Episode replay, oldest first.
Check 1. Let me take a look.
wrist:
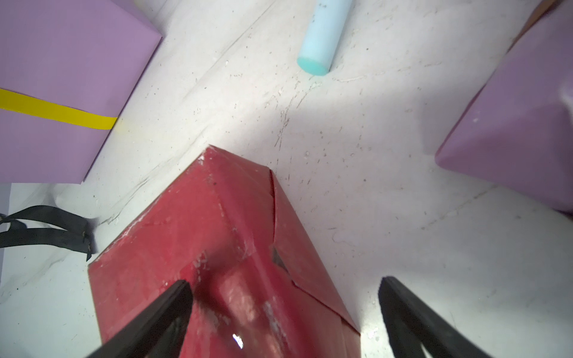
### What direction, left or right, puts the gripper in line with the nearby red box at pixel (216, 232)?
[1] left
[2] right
1

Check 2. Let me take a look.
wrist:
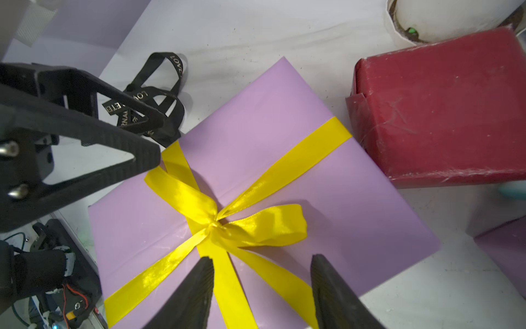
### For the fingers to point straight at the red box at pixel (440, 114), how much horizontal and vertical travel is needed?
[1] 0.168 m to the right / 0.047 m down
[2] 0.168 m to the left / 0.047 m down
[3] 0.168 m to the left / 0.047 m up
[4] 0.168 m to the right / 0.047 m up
4

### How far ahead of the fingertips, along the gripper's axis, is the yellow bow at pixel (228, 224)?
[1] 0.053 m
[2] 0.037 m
2

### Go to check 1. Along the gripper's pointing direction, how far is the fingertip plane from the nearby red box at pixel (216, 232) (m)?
0.012 m

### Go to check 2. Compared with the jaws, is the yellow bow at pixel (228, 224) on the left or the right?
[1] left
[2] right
1

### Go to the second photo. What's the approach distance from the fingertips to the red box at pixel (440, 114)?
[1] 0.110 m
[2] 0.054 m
1

